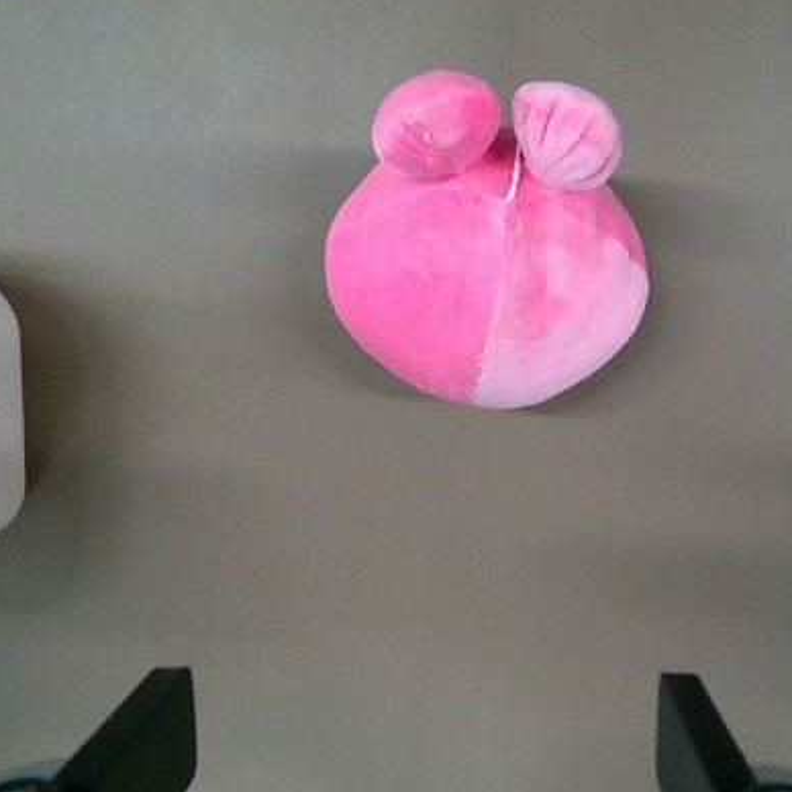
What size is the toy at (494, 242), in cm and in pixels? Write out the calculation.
True size ~ 17.3 cm
Endpoints: (333, 224), (643, 259)
Size in the image = sqrt((643 - 333)**2 + (259 - 224)**2) = 312 px
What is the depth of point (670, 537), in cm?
56.4
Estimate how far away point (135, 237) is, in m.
0.540
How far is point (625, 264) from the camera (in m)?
0.428
